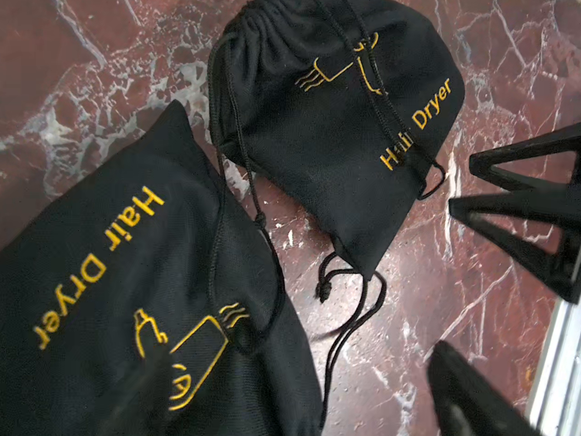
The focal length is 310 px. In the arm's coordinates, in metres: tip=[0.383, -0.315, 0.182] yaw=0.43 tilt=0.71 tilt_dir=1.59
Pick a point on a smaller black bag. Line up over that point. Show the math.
Smaller black bag: at (142, 269)
Spot straight below the gripper: (251, 301)
Offset right in the picture ≈ -0.058 m
Offset up in the picture ≈ 0.018 m
Picture right, in the arm's axes = (cos(yaw), sin(yaw)) = (cos(0.43), sin(0.43)) = (0.909, 0.417)
Picture up, in the arm's axes = (-sin(yaw), cos(yaw)) = (-0.417, 0.909)
Move = offset right × picture right + offset up × picture up = -0.058 × (0.909, 0.417) + 0.018 × (-0.417, 0.909) = (-0.060, -0.008) m
New position = tip + move = (0.383, -0.315) + (-0.060, -0.008) = (0.323, -0.323) m
Distance to move = √((-0.060)² + (-0.008)²) = 0.061 m
Lined up before the move (within 0.02 m)? 0.061 ≥ 0.02, so no
